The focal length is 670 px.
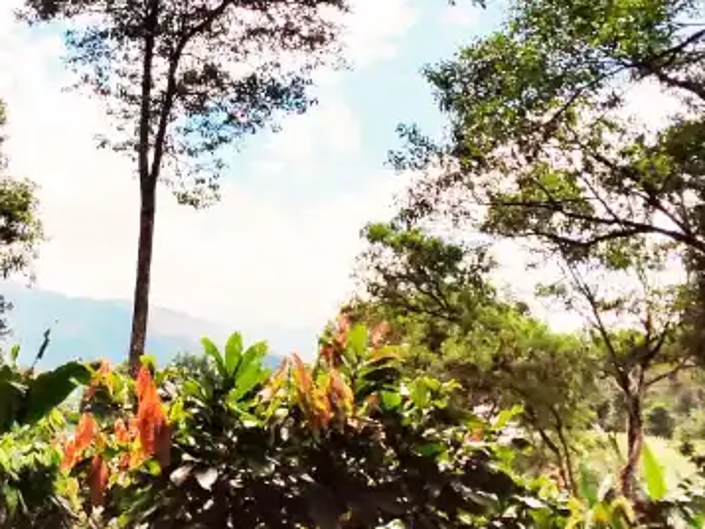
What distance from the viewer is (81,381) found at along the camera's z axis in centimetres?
274

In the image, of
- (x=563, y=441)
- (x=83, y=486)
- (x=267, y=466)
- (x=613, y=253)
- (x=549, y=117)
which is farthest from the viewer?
(x=563, y=441)

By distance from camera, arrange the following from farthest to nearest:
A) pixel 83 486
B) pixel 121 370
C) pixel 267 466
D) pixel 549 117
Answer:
pixel 549 117, pixel 121 370, pixel 83 486, pixel 267 466

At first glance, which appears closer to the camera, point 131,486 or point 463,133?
point 131,486

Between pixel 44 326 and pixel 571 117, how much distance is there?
10.4 ft

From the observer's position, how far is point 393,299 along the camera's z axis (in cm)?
874

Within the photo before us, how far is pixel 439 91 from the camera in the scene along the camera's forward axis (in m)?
4.63

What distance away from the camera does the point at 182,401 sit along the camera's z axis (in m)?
1.86

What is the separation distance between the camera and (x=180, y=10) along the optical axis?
5.22m

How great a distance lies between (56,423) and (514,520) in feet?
5.29

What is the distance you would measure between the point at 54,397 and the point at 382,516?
4.65ft

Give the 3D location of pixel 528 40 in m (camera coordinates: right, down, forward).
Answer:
(0.90, -1.23, 3.82)

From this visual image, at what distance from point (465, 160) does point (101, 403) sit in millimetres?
3348

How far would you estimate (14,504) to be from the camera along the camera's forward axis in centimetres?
214

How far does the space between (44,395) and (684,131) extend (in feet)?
12.7

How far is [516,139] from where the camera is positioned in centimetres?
452

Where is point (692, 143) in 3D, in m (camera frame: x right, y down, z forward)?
(1.85, -0.75, 4.45)

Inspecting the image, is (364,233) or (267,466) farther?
(364,233)

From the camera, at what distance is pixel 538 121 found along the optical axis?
14.2 ft

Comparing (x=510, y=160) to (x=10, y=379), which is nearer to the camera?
(x=10, y=379)

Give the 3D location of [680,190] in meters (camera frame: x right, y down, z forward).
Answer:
(1.81, -0.49, 4.55)

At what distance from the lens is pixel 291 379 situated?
1.93 meters

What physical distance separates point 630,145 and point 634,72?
0.76 metres
